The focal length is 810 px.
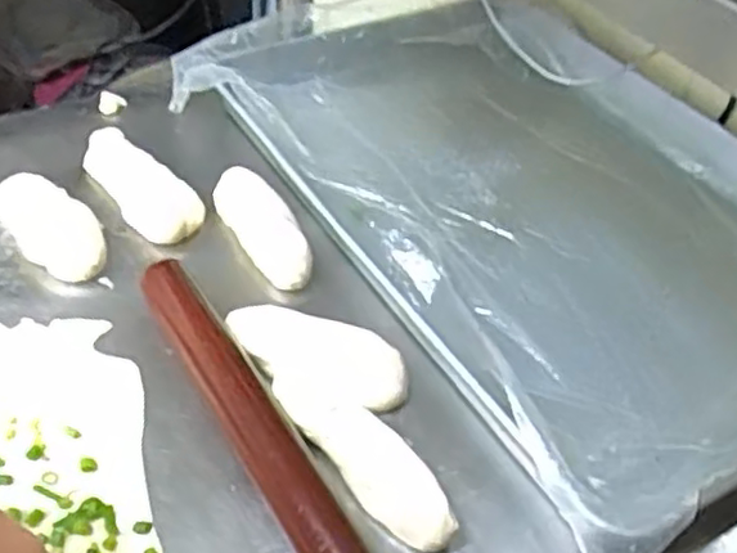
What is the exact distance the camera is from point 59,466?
0.521 meters

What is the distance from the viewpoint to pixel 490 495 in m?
0.536

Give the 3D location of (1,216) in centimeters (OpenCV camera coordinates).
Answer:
(-32.1, -5.2, 69.9)

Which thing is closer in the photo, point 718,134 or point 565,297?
point 565,297

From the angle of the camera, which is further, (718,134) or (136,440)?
(718,134)

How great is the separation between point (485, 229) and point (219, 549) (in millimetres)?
362

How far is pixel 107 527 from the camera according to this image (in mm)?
491

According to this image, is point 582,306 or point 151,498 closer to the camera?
point 151,498

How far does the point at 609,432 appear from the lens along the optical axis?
560mm

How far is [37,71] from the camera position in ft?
6.233

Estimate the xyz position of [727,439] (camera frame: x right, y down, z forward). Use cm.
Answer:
(23.5, 10.7, 54.5)

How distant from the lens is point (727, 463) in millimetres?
523

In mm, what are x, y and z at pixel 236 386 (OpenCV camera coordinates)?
(-89, 74, 541)

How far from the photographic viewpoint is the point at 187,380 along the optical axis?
57.0 cm

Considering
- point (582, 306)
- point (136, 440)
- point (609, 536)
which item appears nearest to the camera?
point (609, 536)

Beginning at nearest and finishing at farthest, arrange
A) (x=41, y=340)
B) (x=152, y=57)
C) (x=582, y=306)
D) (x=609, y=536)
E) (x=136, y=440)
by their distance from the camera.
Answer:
(x=609, y=536)
(x=136, y=440)
(x=41, y=340)
(x=582, y=306)
(x=152, y=57)

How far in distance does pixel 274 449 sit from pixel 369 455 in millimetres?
61

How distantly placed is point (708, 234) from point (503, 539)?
15.16 inches

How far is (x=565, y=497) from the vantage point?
0.475 metres

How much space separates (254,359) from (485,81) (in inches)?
17.62

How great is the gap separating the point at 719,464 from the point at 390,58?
1.715ft

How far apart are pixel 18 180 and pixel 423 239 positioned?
1.194ft

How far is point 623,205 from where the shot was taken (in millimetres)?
771
